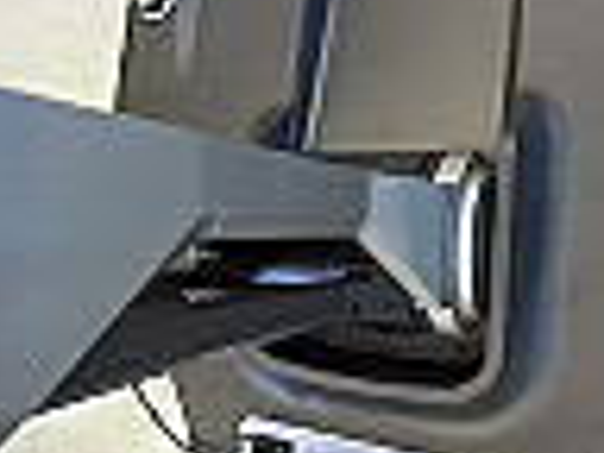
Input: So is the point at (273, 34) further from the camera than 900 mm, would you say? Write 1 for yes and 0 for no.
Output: 0
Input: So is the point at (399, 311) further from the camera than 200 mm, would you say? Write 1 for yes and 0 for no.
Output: 1
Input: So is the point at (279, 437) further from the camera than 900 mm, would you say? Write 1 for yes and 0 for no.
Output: 0
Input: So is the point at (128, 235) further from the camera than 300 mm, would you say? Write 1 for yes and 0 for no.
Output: 0
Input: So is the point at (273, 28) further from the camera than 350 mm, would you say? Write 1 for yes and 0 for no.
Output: 1
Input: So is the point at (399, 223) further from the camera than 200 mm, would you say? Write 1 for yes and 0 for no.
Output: 1
